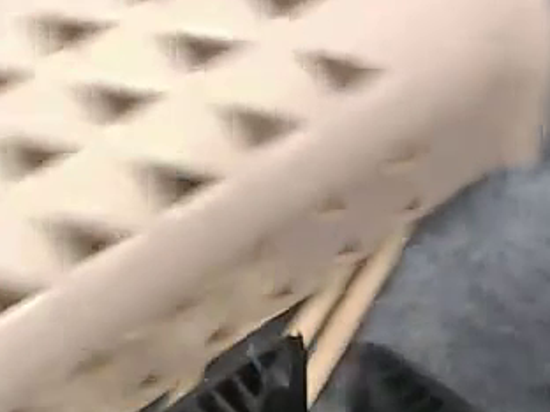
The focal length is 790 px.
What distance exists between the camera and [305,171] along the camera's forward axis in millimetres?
143

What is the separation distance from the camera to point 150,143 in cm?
14.5

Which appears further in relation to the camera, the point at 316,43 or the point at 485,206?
the point at 485,206

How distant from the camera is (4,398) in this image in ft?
0.476

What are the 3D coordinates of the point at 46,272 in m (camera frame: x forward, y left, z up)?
(0.142, 0.039, -0.012)

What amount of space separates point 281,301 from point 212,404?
67 millimetres

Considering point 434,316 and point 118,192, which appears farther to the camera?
point 434,316

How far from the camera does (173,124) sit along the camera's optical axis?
14.5 cm

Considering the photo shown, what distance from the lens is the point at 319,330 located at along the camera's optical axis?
7.23 inches

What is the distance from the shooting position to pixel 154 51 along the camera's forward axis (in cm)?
15.0

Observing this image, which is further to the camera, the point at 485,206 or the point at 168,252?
the point at 485,206

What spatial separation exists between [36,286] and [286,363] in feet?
0.156

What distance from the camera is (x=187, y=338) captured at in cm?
16.9

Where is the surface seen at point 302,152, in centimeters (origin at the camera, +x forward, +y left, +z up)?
(14.1, -0.5, 1.0)

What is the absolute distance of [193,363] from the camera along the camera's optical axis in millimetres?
180

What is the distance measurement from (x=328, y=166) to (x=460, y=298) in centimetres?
5.7

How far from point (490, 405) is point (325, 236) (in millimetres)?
54

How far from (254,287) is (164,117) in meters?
0.041

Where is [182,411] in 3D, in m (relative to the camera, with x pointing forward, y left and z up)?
(0.111, 0.013, -0.028)

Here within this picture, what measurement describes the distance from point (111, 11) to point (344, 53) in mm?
45

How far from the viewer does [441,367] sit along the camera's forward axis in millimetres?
176
